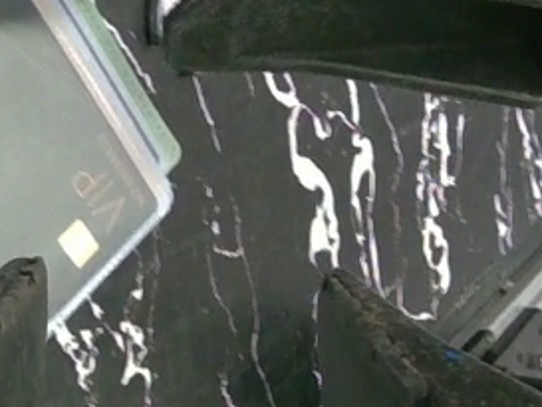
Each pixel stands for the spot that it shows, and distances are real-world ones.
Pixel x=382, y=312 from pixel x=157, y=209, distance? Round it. I'd say 13 centimeters.
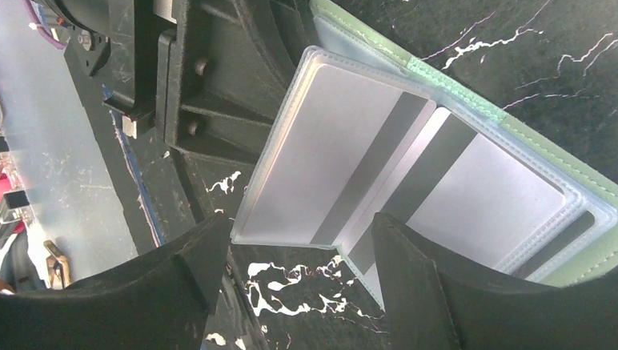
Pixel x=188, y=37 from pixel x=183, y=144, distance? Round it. I'd say 5 centimeters.
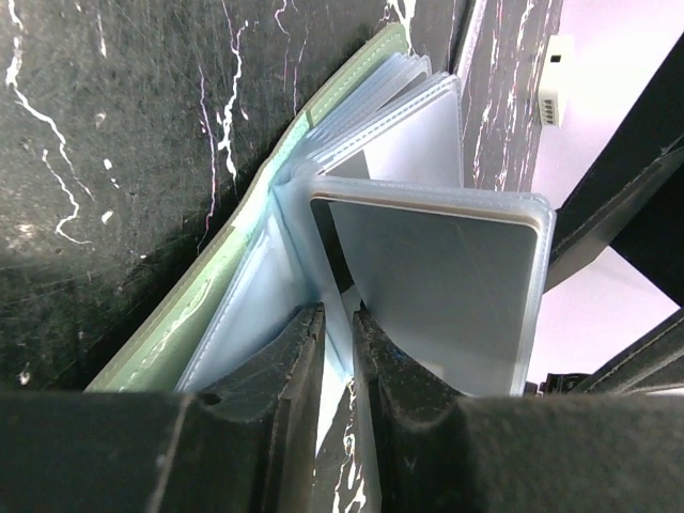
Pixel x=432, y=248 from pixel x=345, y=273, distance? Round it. I'd say 3 centimeters.
